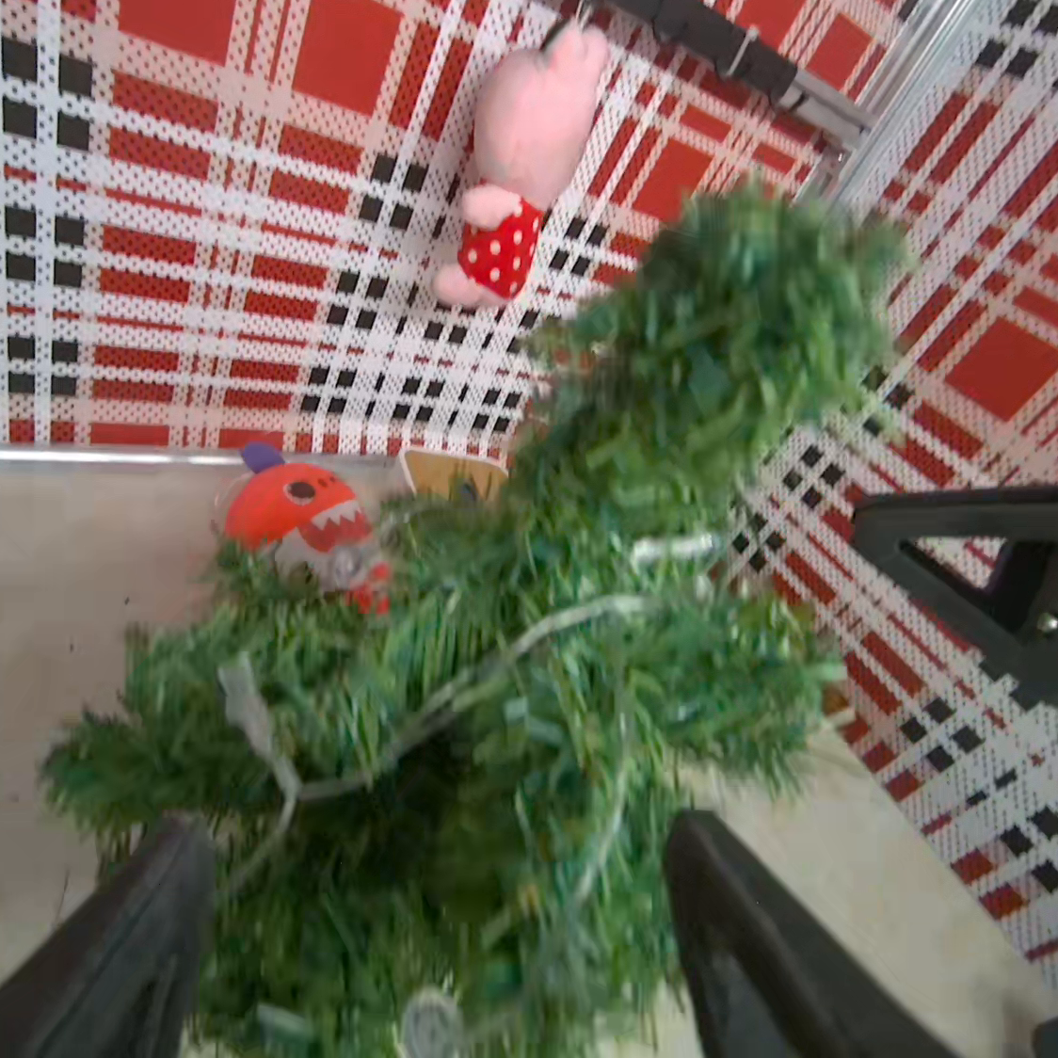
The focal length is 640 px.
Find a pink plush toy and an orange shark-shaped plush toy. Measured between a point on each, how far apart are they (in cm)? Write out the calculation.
Pink plush toy: at (541, 90), depth ~ 44.3 cm
Orange shark-shaped plush toy: at (296, 514), depth ~ 45.5 cm
Difference across the image ~ 32.7 cm
Depth difference = 45.5 - 44.3 = 1.2 cm
Straight-line distance = sqrt(difference across the image**2 + depth difference**2) = sqrt(32.7**2 + 1.2**2) = 32.7 cm
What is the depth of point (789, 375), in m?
0.124
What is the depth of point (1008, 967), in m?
0.512
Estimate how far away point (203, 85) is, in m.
0.445
